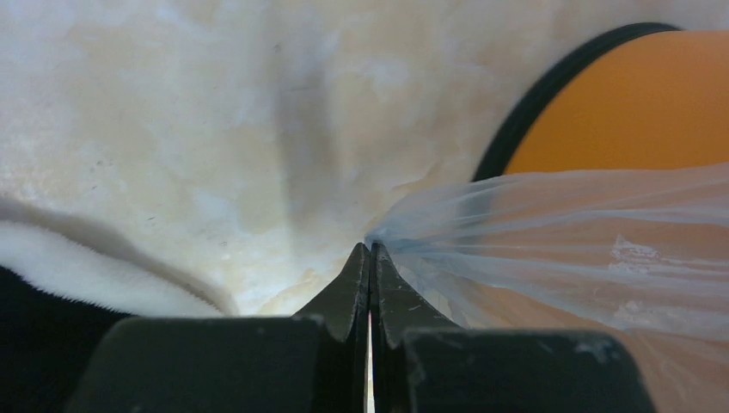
[request] How far is the point at (122, 176) located from the point at (395, 129)? I need it in inches.
[reply] 4.3 inches.
[request] For the log: distance between the point at (431, 192) and the point at (465, 126)? I need it in inches.
[reply] 1.4 inches.
[request] Would you say the point at (57, 47) is behind the point at (127, 275), depth-wise, from the camera's view? Reply YES or NO.
[reply] NO.
[request] distance the point at (127, 275) and the point at (57, 47)
I need it in inches.
[reply] 3.0 inches.
[request] Does the point at (395, 129) lie farther from the camera than the point at (18, 184)? Reply YES or NO.
[reply] YES.
[request] Looking at this photo, what's the depth of the point at (122, 176)? I need it in inches.
[reply] 5.1 inches.
